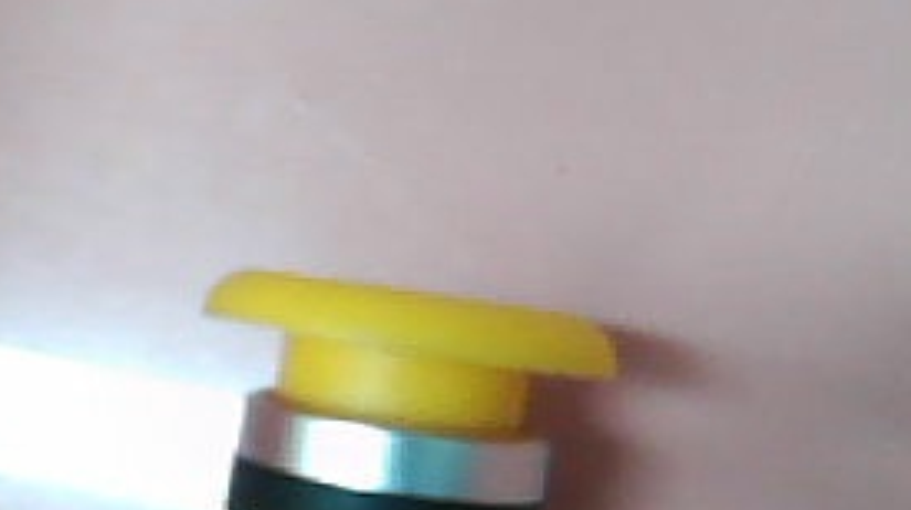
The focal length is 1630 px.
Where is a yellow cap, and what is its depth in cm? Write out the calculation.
Pixel: (392, 356)
Edge pixels: (396, 426), (417, 292)
Apparent size = sqrt((417 - 396)^2 + (426 - 292)^2) = 136 px
Physical size ≈ 1.3 cm
Depth = focal length * physical size / apparent size = 1630 * 1.3 / 136 = 15.6 cm
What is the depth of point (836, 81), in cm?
17.8
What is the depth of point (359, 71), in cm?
18.3
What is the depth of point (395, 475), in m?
0.146
